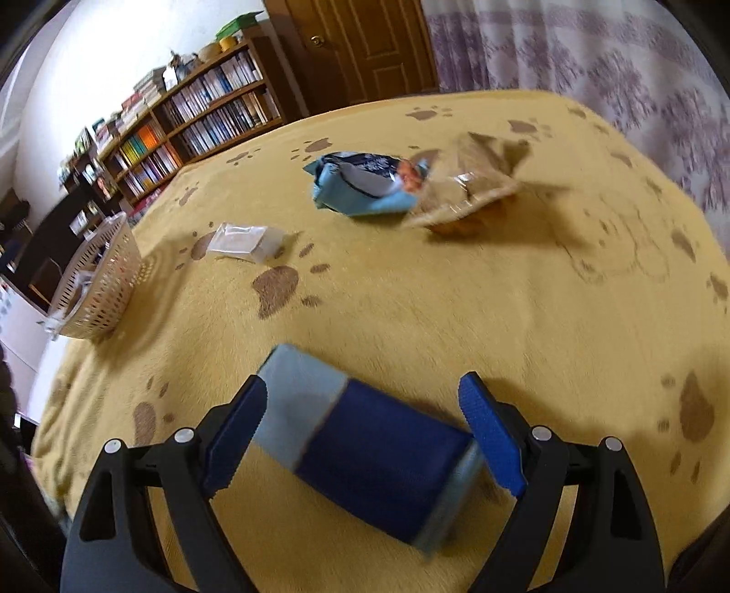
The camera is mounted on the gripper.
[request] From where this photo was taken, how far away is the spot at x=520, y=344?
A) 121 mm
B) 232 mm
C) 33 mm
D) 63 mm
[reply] A
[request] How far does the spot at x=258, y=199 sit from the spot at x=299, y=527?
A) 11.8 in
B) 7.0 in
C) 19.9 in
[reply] A
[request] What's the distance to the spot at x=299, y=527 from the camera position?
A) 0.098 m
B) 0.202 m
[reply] A
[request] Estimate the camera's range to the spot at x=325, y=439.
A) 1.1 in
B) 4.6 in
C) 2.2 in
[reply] B
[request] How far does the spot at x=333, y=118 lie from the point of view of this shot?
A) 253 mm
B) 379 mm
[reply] B
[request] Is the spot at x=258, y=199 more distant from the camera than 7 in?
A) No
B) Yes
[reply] B
